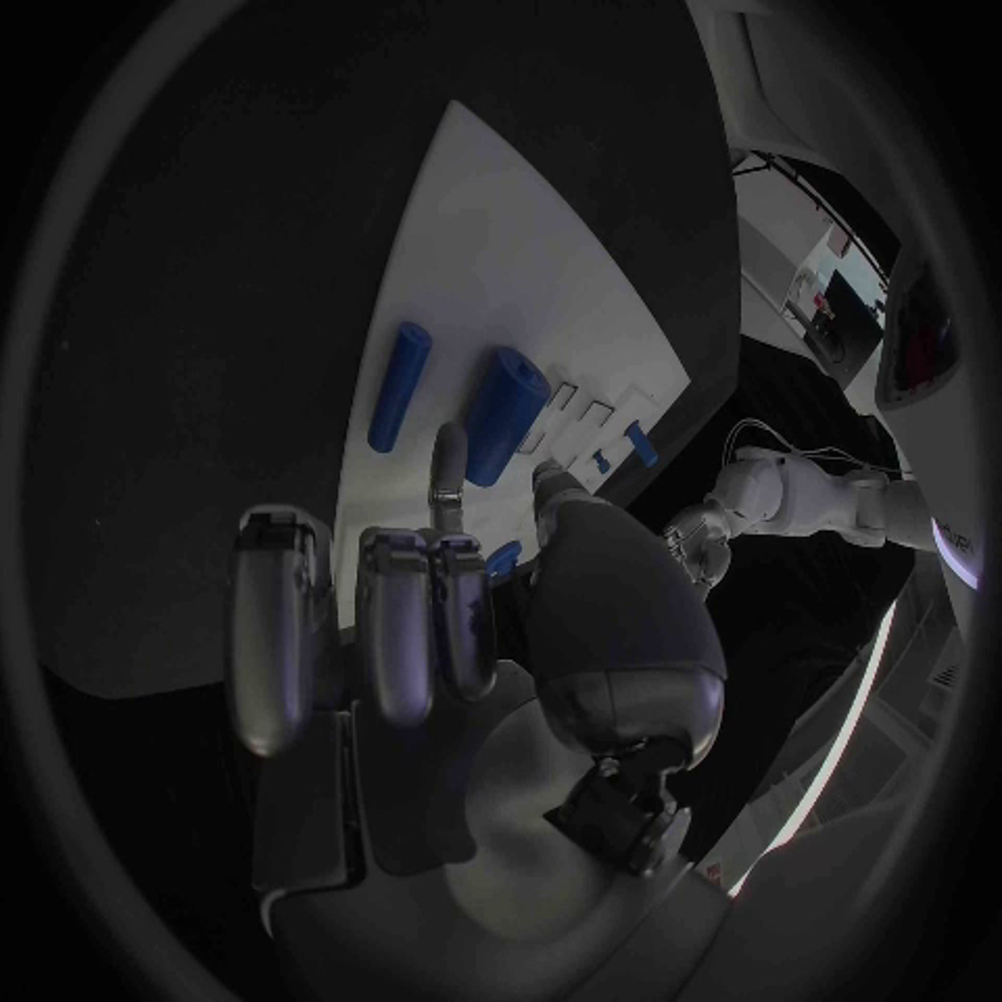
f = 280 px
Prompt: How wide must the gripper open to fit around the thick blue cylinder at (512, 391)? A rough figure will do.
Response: Roughly 3 cm.

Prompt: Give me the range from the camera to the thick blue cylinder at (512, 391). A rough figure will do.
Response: Roughly 13 cm.

